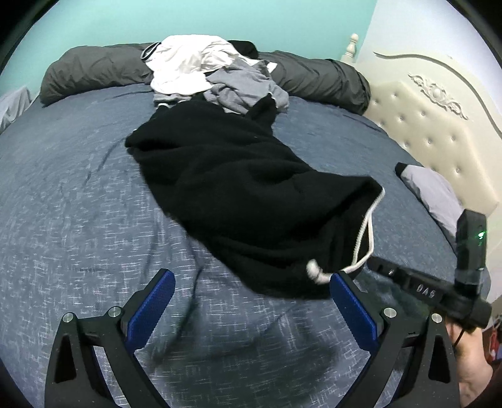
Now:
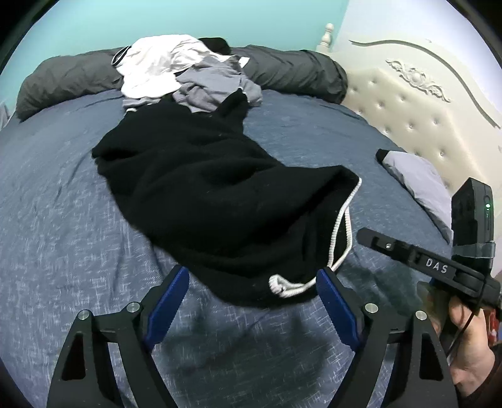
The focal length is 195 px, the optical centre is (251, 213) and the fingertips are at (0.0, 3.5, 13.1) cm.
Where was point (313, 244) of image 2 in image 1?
[341, 244]
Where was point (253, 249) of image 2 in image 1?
[289, 244]
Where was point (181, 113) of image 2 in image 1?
[219, 112]
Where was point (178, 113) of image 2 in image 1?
[215, 112]
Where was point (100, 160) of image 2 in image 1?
[135, 150]
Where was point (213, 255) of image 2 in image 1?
[252, 246]
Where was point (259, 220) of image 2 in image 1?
[299, 218]
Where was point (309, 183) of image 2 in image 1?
[343, 188]
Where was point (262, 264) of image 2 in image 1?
[297, 258]
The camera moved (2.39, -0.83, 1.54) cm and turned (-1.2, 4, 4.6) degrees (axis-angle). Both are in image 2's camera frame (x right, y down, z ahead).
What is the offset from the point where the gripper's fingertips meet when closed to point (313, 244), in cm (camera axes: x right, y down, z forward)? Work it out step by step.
In image 1: (341, 244)
Lens distortion: too large to triangulate
Depth by eye: about 18.3 cm
Right of the camera: about 6.1 cm
Down from the camera: about 3.1 cm
Offset = (right, down, depth) - fingertips = (6.1, 3.1, 18.3) - (0.0, 3.5, 13.1) = (6.1, -0.4, 5.2) cm
Would the fingertips close on that exact spot? no
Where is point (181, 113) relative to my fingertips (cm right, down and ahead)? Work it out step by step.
In image 1: (219, 112)
Lens distortion: too large to triangulate
Depth by eye: about 26.3 cm
Right of the camera: about -11.0 cm
Down from the camera: about -15.7 cm
Offset = (right, down, depth) - fingertips = (-11.0, -15.7, 26.3) - (0.0, 3.5, 13.1) = (-11.0, -19.2, 13.2) cm
Would the fingertips close on that exact spot? no
